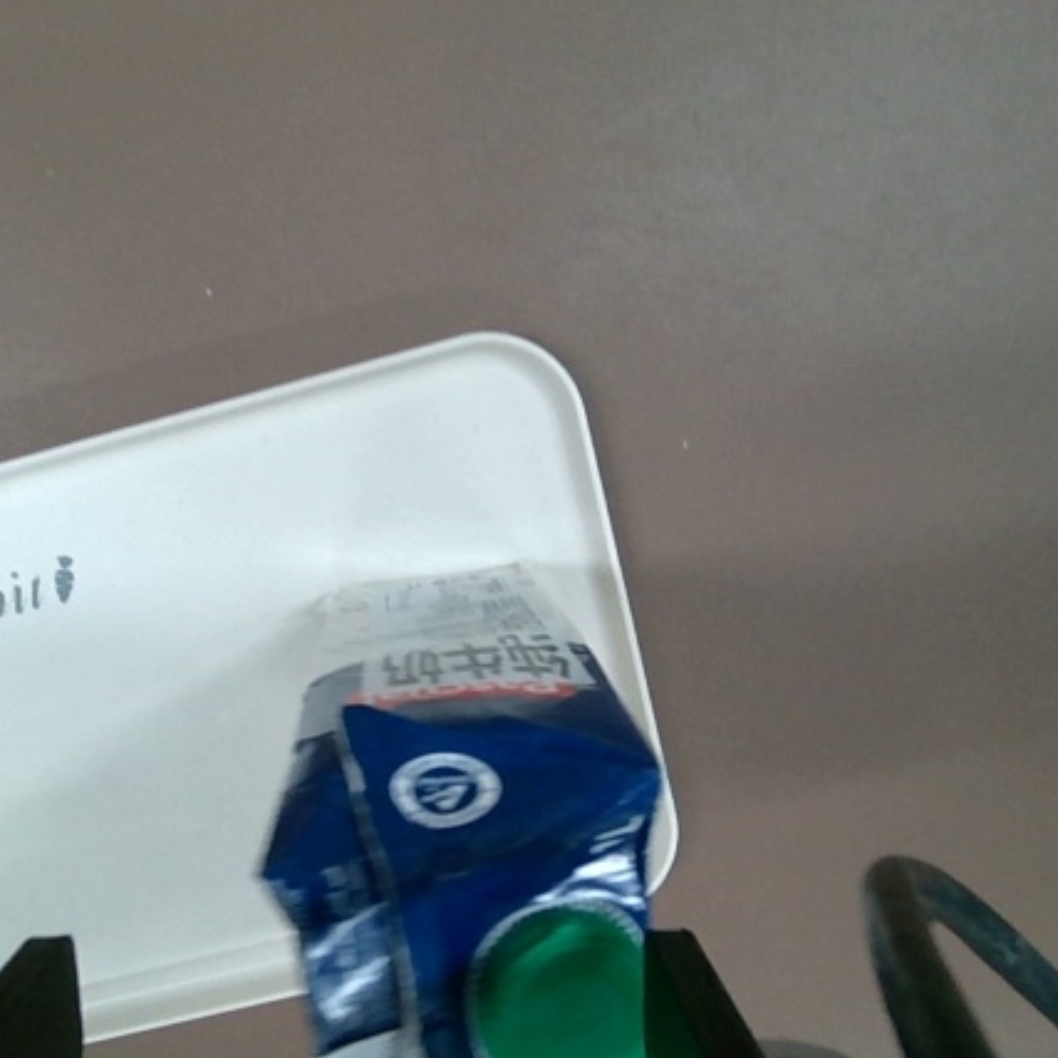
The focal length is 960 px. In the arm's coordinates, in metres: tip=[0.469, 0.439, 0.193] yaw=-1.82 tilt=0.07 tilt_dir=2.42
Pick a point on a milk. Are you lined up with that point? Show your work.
Milk: pixel (454, 915)
Where the gripper would land: (361, 947)
Error right in the picture ≈ 0.015 m
Error up in the picture ≈ 0.009 m
Picture right, in the arm's axes = (cos(yaw), sin(yaw)) = (cos(-1.82), sin(-1.82)) = (-0.247, -0.969)
Picture up, in the arm's axes = (-sin(yaw), cos(yaw)) = (0.969, -0.247)
Move = error right × picture right + error up × picture up = 0.015 × (-0.247, -0.969) + 0.009 × (0.969, -0.247) = (0.005, -0.017) m
Target = tip + move = (0.469, 0.439) + (0.005, -0.017) = (0.474, 0.422) m
Length of the move = √(0.005² + (-0.017)²) = 0.018 m
Lined up (within 0.02 m)? 0.018 < 0.02, so yes
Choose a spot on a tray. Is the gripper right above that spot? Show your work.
Tray: pixel (147, 719)
Where the gripper would land: (361, 947)
Error right in the picture ≈ -0.095 m
Error up in the picture ≈ -0.018 m (measured parallel to the ground, though from here the point appears above the landing spot)
Picture right, in the arm's axes = (cos(yaw), sin(yaw)) = (cos(-1.82), sin(-1.82)) = (-0.247, -0.969)
Picture up, in the arm's axes = (-sin(yaw), cos(yaw)) = (0.969, -0.247)
Move = error right × picture right + error up × picture up = -0.095 × (-0.247, -0.969) + (-0.018) × (0.969, -0.247) = (0.006, 0.097) m
Target = tip + move = (0.469, 0.439) + (0.006, 0.097) = (0.475, 0.536) m
Length of the move = √(0.006² + 0.097²) = 0.097 m
Lined up (within 0.02 m)? 0.097 ≥ 0.02, so no
